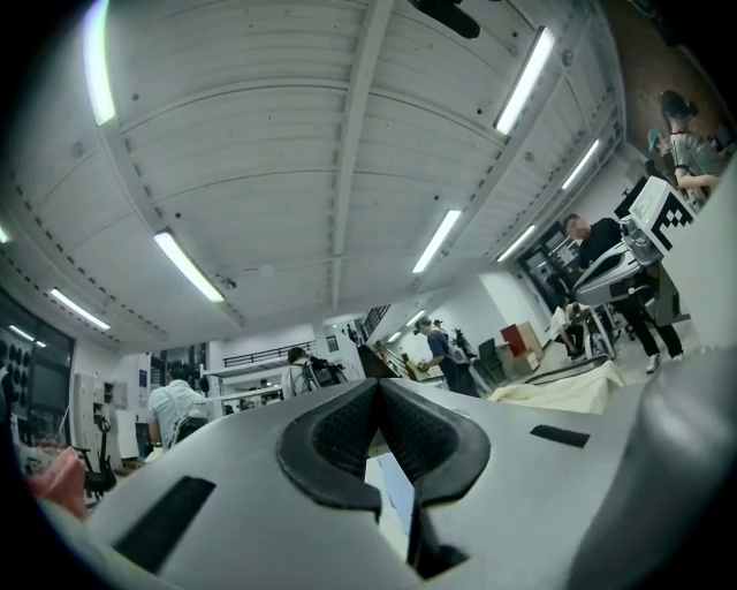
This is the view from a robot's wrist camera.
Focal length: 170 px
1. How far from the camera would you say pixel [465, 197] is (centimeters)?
224.1 centimeters
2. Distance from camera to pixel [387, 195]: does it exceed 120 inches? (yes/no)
No
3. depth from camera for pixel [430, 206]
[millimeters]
2228 millimeters
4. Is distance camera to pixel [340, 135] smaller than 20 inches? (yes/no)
No
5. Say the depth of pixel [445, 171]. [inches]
69.8 inches
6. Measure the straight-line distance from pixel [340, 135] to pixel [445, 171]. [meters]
1.306 meters
